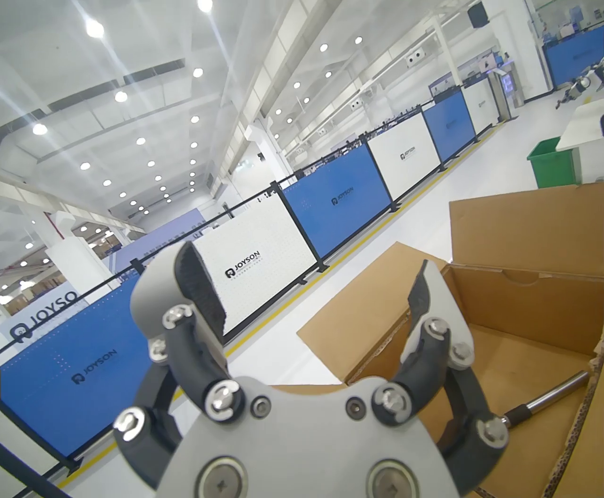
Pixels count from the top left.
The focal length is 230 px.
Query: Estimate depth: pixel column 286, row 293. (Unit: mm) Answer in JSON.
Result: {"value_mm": 2642}
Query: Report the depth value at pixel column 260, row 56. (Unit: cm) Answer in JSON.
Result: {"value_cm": 838.3}
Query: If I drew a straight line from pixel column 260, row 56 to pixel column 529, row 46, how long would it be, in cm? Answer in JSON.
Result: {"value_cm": 848.3}
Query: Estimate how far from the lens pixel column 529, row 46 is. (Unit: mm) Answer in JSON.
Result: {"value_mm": 4276}
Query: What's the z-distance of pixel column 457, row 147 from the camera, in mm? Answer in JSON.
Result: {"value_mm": 3853}
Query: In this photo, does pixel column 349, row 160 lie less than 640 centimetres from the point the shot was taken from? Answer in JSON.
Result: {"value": true}
